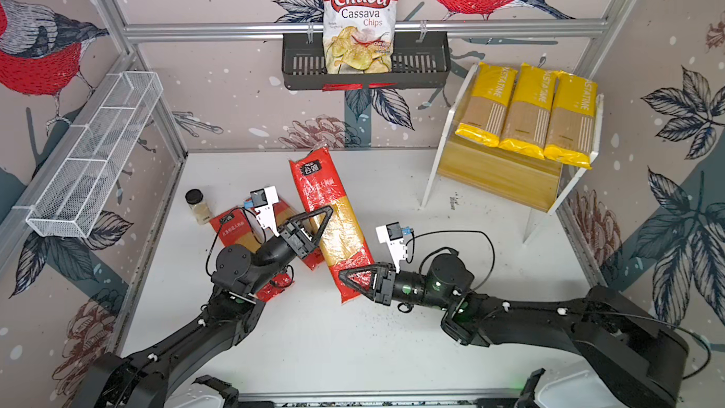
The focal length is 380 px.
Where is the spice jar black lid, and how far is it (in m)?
(193, 196), 1.001 m
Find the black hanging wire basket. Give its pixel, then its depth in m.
(422, 60), 0.962 m
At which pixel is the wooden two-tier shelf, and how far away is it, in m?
(495, 169), 0.989 m
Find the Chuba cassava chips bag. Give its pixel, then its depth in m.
(358, 27), 0.878 m
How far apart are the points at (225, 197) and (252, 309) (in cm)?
54.6
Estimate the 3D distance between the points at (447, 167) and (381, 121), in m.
0.32
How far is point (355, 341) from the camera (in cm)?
85.2
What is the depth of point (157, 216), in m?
1.14
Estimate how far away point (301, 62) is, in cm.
96.0
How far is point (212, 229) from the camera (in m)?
1.04
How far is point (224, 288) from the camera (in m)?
0.58
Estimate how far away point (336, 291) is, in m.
0.71
